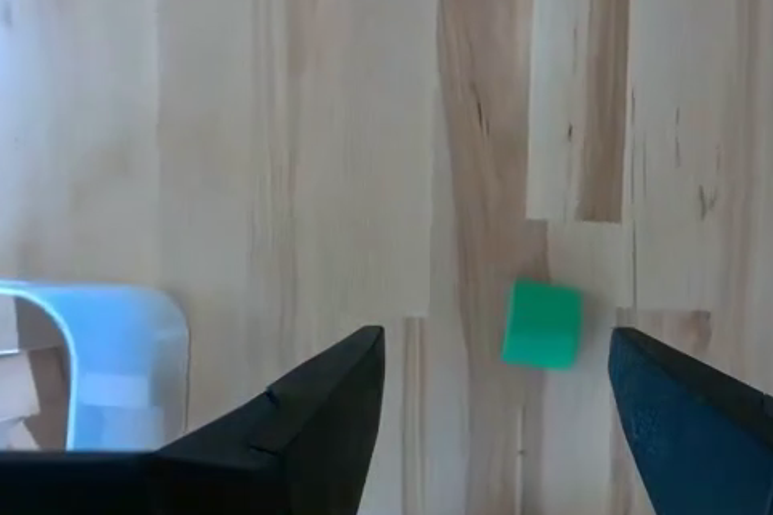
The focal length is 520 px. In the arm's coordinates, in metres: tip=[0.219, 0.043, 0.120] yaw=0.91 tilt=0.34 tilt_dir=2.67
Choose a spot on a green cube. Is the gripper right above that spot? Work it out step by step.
Green cube: pixel (541, 323)
Going straight down, the gripper lands at: (501, 299)
Gap right in the picture ≈ 0.017 m
Gap up in the picture ≈ -0.009 m
Picture right, in the arm's axes = (cos(yaw), sin(yaw)) = (cos(0.91), sin(0.91)) = (0.614, 0.790)
Picture up, in the arm's axes = (-sin(yaw), cos(yaw)) = (-0.790, 0.614)
Move = gap right · picture right + gap up · picture up = 0.017 · (0.614, 0.790) + (-0.009) · (-0.790, 0.614) = (0.018, 0.008) m
Goal = tip + move = (0.219, 0.043) + (0.018, 0.008) = (0.237, 0.051) m
Distance to move = √(0.018² + 0.008²) = 0.01970 m
Lined up (within 0.02 m)? 0.01970 < 0.02, so yes
